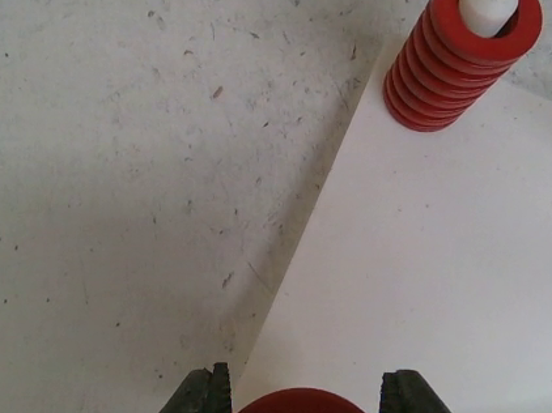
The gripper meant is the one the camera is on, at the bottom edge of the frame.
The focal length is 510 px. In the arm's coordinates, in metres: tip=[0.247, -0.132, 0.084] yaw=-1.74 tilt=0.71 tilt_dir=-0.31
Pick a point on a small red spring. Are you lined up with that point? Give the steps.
Small red spring: pixel (445, 66)
Going straight down, the gripper lands at: (310, 401)
Error right in the image ≈ 0.042 m
Error up in the image ≈ 0.087 m
Image right, in the arm's axes = (cos(yaw), sin(yaw)) = (cos(-1.74), sin(-1.74)) = (-0.168, -0.986)
Image up, in the arm's axes = (-sin(yaw), cos(yaw)) = (0.986, -0.168)
Move = error right × image right + error up × image up = 0.042 × (-0.168, -0.986) + 0.087 × (0.986, -0.168) = (0.079, -0.056) m
Target = tip + move = (0.247, -0.132) + (0.079, -0.056) = (0.326, -0.188) m
Distance to move = √(0.079² + (-0.056)²) = 0.097 m
Lined up (within 0.02 m)? 0.097 ≥ 0.02, so no
